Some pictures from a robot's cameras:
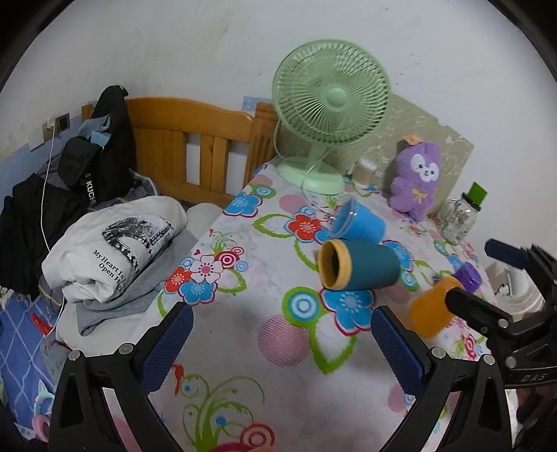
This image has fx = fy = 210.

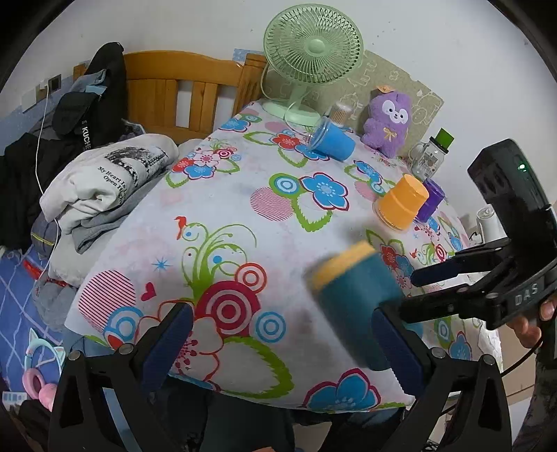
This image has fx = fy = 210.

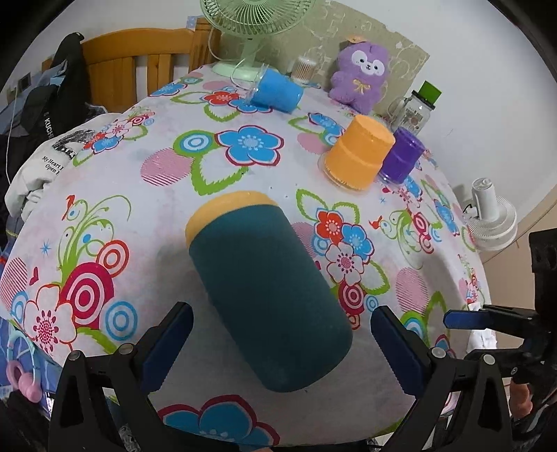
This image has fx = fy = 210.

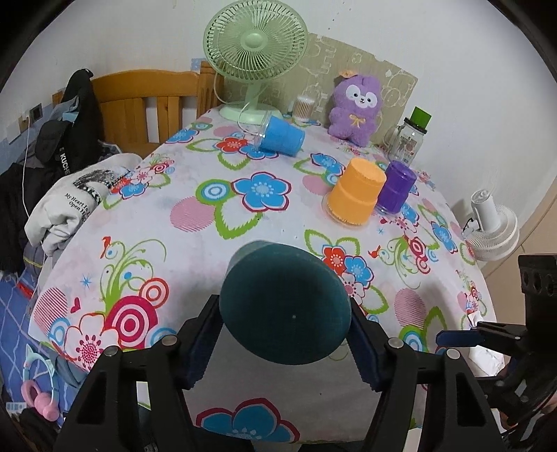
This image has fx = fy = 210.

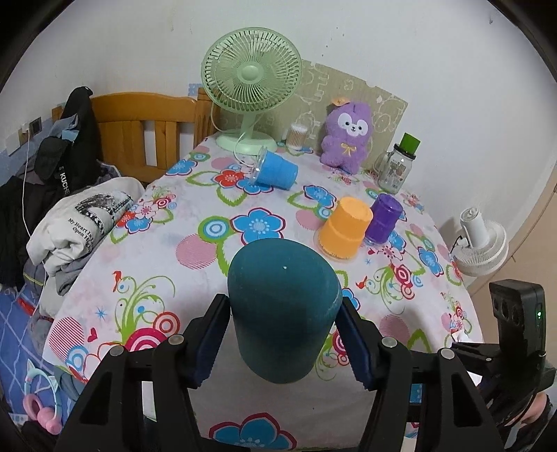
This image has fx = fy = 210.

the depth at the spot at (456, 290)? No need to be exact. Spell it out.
thirty-four centimetres
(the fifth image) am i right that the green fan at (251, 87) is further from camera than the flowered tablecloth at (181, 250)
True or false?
true
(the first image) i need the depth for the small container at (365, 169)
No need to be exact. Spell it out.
fifty-one centimetres
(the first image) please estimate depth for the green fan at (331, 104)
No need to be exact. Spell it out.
thirty centimetres
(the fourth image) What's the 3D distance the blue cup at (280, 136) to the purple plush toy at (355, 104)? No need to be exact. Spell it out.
twenty-nine centimetres
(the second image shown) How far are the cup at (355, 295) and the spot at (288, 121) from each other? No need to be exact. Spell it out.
forty-seven centimetres
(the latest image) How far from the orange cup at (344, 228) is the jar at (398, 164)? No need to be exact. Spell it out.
thirty-nine centimetres
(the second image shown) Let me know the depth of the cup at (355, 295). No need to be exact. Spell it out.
sixteen centimetres
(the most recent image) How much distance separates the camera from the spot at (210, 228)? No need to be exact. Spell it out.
thirty centimetres
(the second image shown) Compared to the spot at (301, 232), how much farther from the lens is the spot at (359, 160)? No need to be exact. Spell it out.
twenty centimetres
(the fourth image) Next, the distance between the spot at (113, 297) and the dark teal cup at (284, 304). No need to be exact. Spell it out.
eighteen centimetres
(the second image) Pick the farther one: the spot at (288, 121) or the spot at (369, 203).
the spot at (288, 121)
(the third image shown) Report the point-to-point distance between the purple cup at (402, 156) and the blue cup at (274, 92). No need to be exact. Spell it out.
twenty-one centimetres
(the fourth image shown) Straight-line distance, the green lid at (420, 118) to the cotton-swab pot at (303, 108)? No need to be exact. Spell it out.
thirty-three centimetres
